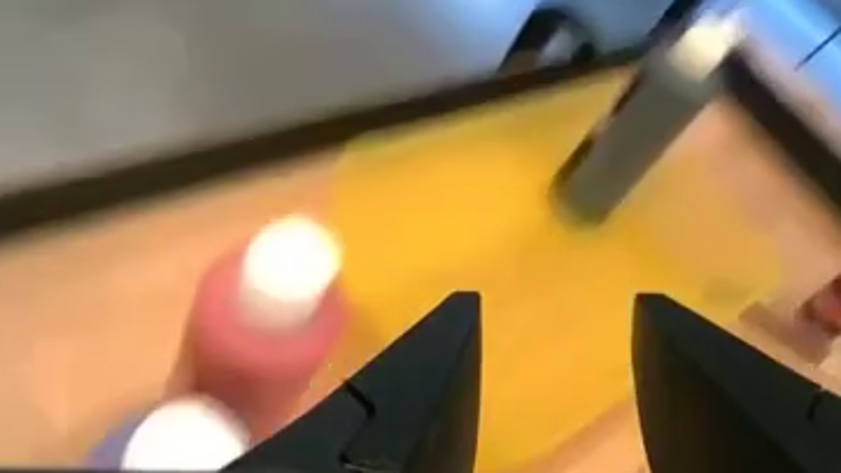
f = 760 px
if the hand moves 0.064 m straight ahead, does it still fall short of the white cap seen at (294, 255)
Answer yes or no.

Yes

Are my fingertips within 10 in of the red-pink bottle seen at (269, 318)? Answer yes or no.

Yes

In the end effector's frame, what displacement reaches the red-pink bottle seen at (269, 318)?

Left by 0.078 m, then down by 0.062 m, then forward by 0.112 m

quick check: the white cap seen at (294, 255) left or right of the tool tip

left

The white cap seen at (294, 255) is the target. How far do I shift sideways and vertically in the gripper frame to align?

Left by 0.070 m, then down by 0.042 m

